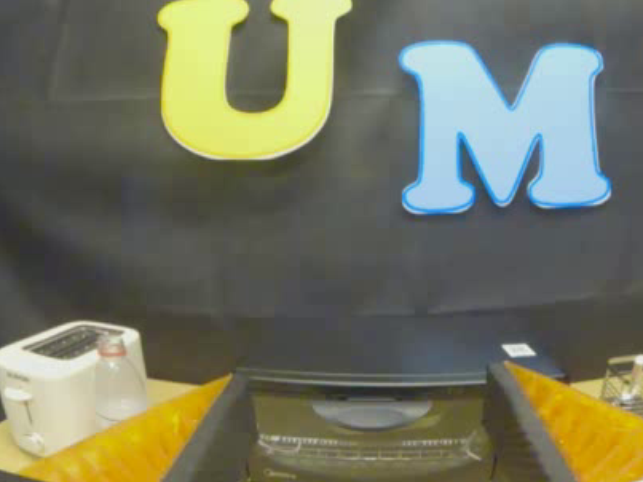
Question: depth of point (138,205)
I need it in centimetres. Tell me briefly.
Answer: From the lens, point (138,205) is about 84.4 cm away.

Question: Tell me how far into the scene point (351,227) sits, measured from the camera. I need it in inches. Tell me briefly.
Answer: The distance from the camera to point (351,227) is 32.5 in.

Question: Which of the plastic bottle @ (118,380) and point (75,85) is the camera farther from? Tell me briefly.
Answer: Of the plastic bottle @ (118,380) and point (75,85), the more remote from the camera is point (75,85).

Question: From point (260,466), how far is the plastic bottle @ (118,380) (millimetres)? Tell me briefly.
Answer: The actual distance between point (260,466) and the plastic bottle @ (118,380) is close to 190 mm.

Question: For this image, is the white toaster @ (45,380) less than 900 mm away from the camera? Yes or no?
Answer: yes

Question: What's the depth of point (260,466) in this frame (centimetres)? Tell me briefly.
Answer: Measured from the camera, point (260,466) is 53.4 cm away.

